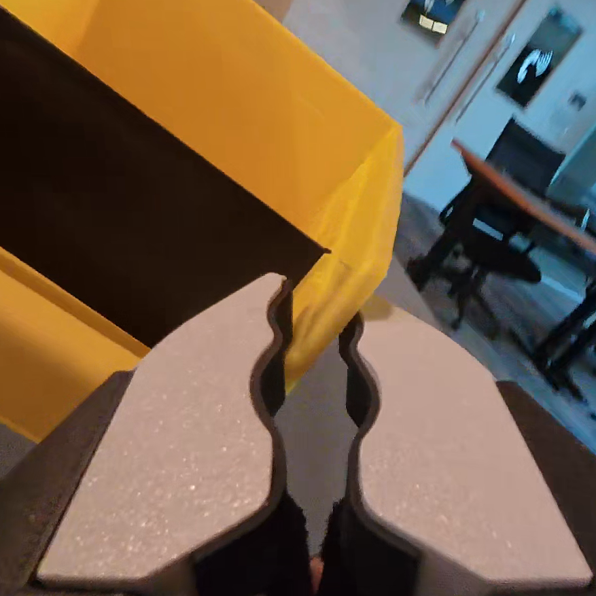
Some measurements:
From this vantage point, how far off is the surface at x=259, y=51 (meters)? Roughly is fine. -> 0.3
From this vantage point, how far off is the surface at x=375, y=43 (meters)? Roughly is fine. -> 4.6
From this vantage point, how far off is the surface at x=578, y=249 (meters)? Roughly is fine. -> 2.4
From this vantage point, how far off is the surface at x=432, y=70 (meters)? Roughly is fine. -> 4.8
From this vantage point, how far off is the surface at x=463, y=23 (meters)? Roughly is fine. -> 4.6
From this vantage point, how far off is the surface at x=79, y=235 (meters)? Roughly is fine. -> 0.2
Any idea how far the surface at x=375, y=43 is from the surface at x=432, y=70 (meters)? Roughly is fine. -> 0.6
